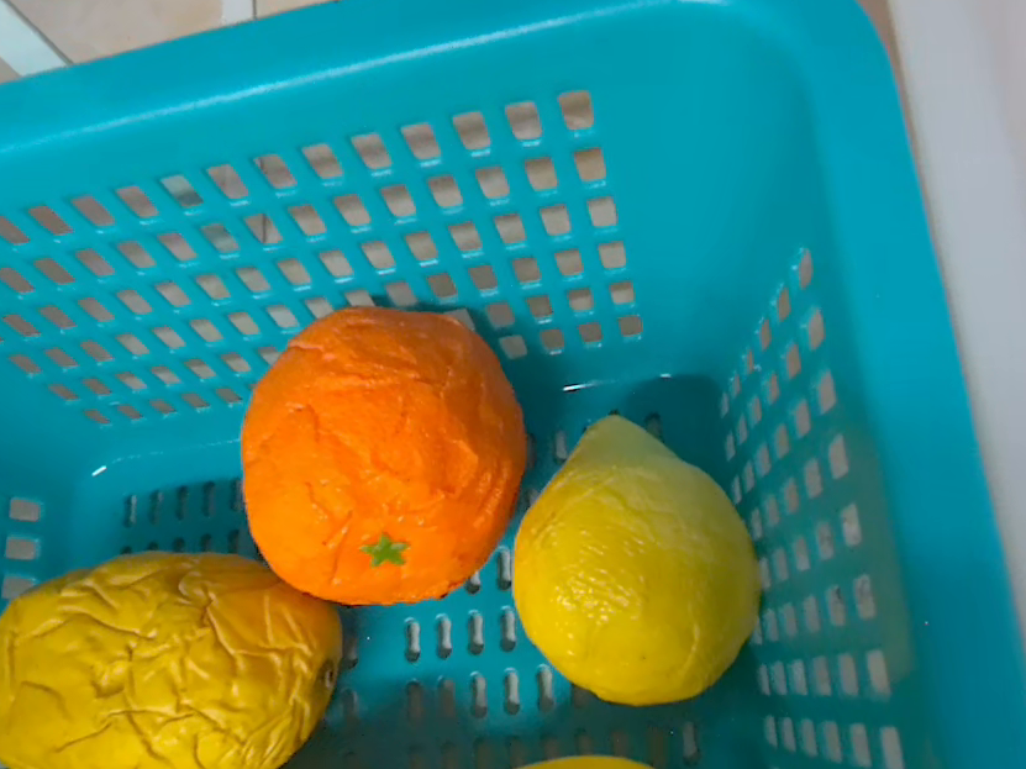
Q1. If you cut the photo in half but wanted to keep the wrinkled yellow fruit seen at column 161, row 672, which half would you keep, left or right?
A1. left

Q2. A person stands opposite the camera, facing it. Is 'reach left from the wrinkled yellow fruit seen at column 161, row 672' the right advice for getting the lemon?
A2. yes

